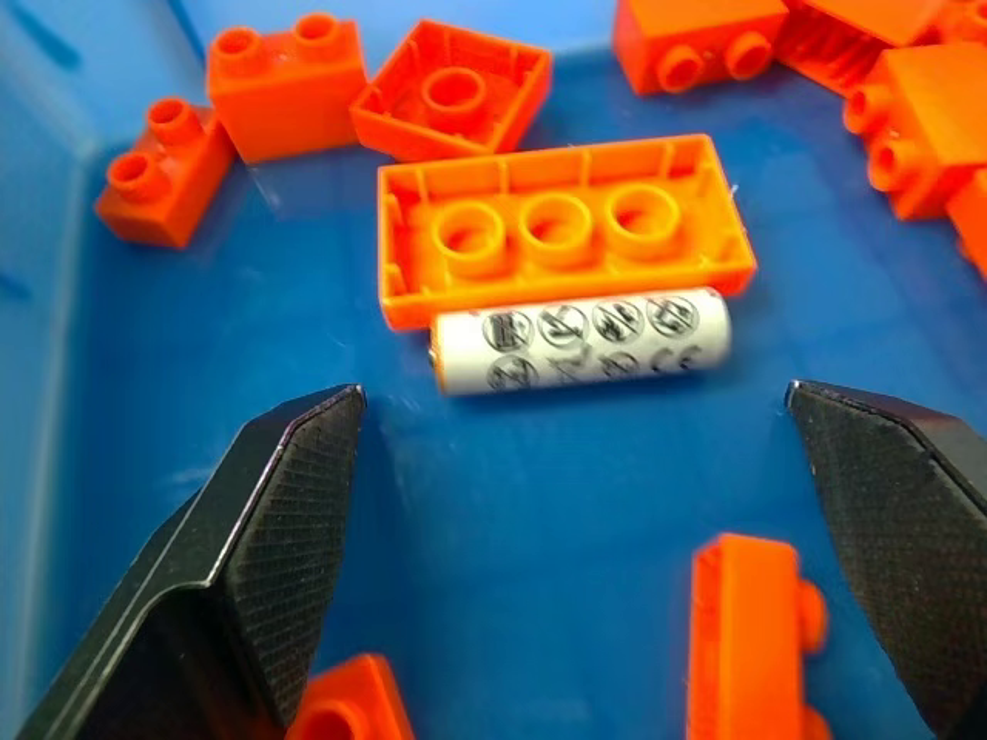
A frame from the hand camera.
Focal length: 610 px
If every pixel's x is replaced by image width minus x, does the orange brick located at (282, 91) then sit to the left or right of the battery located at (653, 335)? right
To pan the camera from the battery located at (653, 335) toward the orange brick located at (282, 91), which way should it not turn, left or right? right
